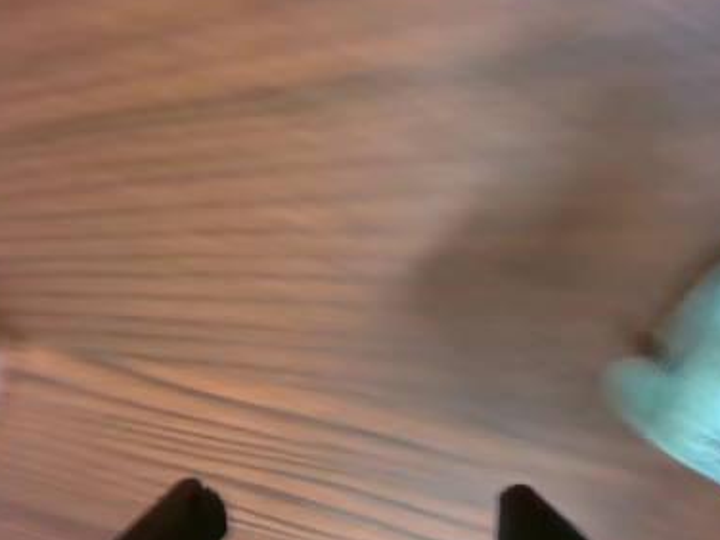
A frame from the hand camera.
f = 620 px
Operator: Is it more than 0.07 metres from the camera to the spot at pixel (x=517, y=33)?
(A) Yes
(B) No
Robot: (A)
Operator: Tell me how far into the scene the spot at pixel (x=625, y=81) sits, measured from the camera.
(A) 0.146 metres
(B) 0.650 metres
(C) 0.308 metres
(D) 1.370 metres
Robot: (A)
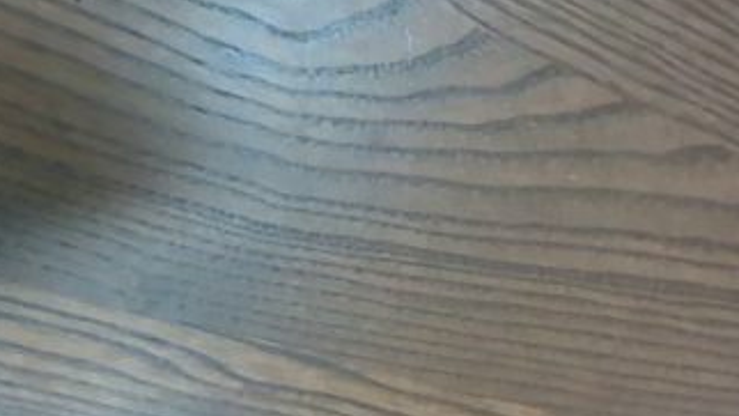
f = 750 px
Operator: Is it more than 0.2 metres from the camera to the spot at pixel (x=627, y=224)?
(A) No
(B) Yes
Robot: (B)
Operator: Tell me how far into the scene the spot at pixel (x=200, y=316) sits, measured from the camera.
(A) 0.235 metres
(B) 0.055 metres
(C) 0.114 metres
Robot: (A)
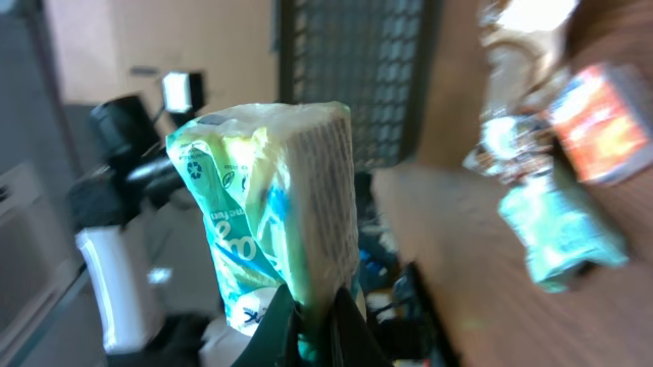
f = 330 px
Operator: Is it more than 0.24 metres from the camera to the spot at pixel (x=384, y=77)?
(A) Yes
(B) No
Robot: (A)
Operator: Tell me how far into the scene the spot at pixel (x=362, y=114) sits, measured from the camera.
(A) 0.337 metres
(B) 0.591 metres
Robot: (B)
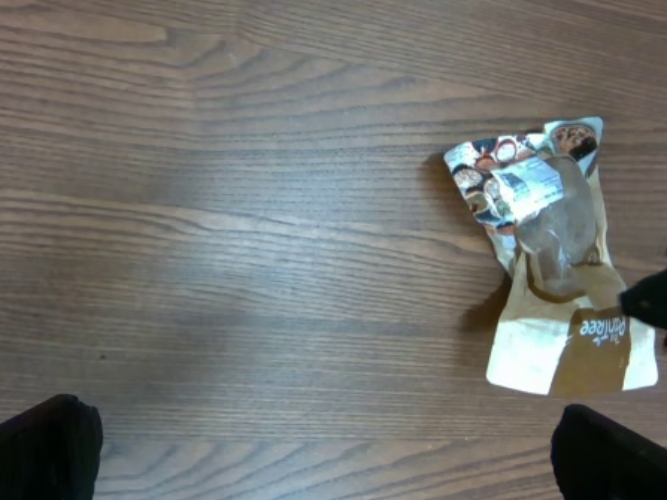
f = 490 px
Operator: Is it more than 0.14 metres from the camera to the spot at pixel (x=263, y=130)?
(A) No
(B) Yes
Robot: (B)
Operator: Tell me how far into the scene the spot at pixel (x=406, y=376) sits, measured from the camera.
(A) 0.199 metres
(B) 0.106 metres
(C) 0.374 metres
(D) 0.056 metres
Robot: (C)
